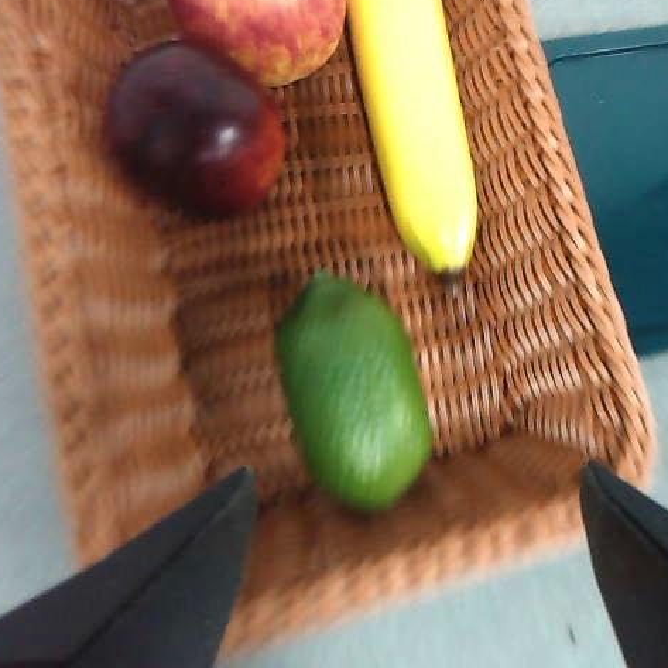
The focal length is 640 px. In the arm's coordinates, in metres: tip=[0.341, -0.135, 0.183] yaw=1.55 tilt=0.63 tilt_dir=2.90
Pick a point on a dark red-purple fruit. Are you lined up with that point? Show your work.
Dark red-purple fruit: at (189, 126)
Spot straight below the gripper: (376, 489)
Gap right in the image ≈ -0.068 m
Gap up in the image ≈ 0.121 m
Image right, in the arm's axes = (cos(yaw), sin(yaw)) = (cos(1.55), sin(1.55)) = (0.021, 1.000)
Image up, in the arm's axes = (-sin(yaw), cos(yaw)) = (-1.000, 0.021)
Move = gap right * image right + gap up * image up = -0.068 * (0.021, 1.000) + 0.121 * (-1.000, 0.021) = (-0.122, -0.065) m
Target = tip + move = (0.341, -0.135) + (-0.122, -0.065) = (0.219, -0.200) m
Length of the move = sqrt((-0.122)^2 + (-0.065)^2) = 0.138 m
Lined up (within 0.02 m)? 0.138 >= 0.02, so no
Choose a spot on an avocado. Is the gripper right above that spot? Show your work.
Avocado: at (353, 391)
Spot straight below the gripper: (376, 489)
Gap right in the image ≈ -0.010 m
Gap up in the image ≈ 0.032 m
Image right, in the arm's axes = (cos(yaw), sin(yaw)) = (cos(1.55), sin(1.55)) = (0.021, 1.000)
Image up, in the arm's axes = (-sin(yaw), cos(yaw)) = (-1.000, 0.021)
Move = gap right * image right + gap up * image up = -0.010 * (0.021, 1.000) + 0.032 * (-1.000, 0.021) = (-0.032, -0.009) m
Target = tip + move = (0.341, -0.135) + (-0.032, -0.009) = (0.309, -0.144) m
Length of the move = sqrt((-0.032)^2 + (-0.009)^2) = 0.033 m
Lined up (within 0.02 m)? 0.033 >= 0.02, so no
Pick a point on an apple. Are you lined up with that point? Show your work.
Apple: at (263, 20)
Spot straight below the gripper: (376, 489)
Gap right in the image ≈ -0.045 m
Gap up in the image ≈ 0.165 m
Image right, in the arm's axes = (cos(yaw), sin(yaw)) = (cos(1.55), sin(1.55)) = (0.021, 1.000)
Image up, in the arm's axes = (-sin(yaw), cos(yaw)) = (-1.000, 0.021)
Move = gap right * image right + gap up * image up = -0.045 * (0.021, 1.000) + 0.165 * (-1.000, 0.021) = (-0.166, -0.042) m
Target = tip + move = (0.341, -0.135) + (-0.166, -0.042) = (0.175, -0.177) m
Length of the move = sqrt((-0.166)^2 + (-0.042)^2) = 0.171 m
Lined up (within 0.02 m)? 0.171 >= 0.02, so no
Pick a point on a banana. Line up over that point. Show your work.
Banana: at (413, 117)
Spot straight below the gripper: (376, 489)
Gap right in the image ≈ 0.013 m
Gap up in the image ≈ 0.145 m
Image right, in the arm's axes = (cos(yaw), sin(yaw)) = (cos(1.55), sin(1.55)) = (0.021, 1.000)
Image up, in the arm's axes = (-sin(yaw), cos(yaw)) = (-1.000, 0.021)
Move = gap right * image right + gap up * image up = 0.013 * (0.021, 1.000) + 0.145 * (-1.000, 0.021) = (-0.145, 0.016) m
Target = tip + move = (0.341, -0.135) + (-0.145, 0.016) = (0.196, -0.119) m
Length of the move = sqrt((-0.145)^2 + 0.016^2) = 0.146 m
Lined up before moving (within 0.02 m)? 0.146 >= 0.02, so no
